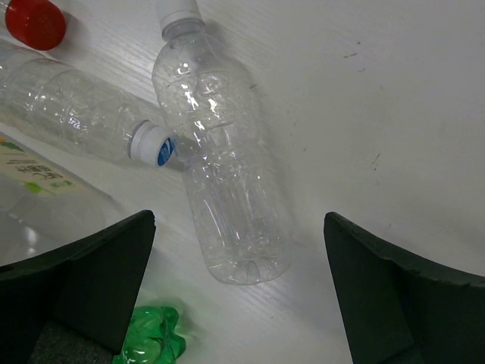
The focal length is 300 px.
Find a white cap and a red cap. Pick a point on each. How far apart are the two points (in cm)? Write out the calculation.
White cap: at (152, 144), depth ≈ 21.6 cm
Red cap: at (35, 22), depth ≈ 23.2 cm
Offset in the image plane ≈ 13.9 cm
Depth offset = 23.2 - 21.6 = 1.6 cm
Straight-line distance = sqrt(offset in the image plane^2 + depth offset^2) = sqrt(13.9^2 + 1.6^2) = 14.0 cm
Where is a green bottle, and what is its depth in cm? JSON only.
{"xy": [152, 343], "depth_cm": 23.1}
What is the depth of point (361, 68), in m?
0.234
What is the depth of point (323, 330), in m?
0.258
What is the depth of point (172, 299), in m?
0.272
